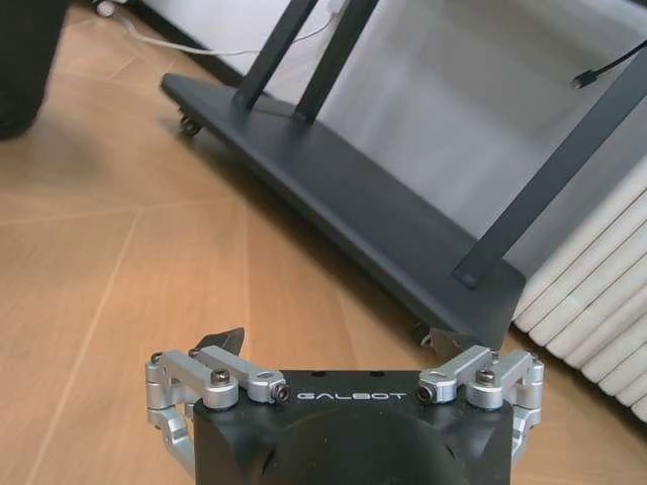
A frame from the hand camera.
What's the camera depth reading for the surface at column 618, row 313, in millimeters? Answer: 641 millimeters
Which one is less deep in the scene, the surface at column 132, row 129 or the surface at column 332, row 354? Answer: the surface at column 332, row 354
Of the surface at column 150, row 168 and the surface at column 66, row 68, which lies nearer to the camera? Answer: the surface at column 150, row 168
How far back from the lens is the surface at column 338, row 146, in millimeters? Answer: 880 millimeters
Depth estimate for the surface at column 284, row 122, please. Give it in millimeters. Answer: 809 millimeters
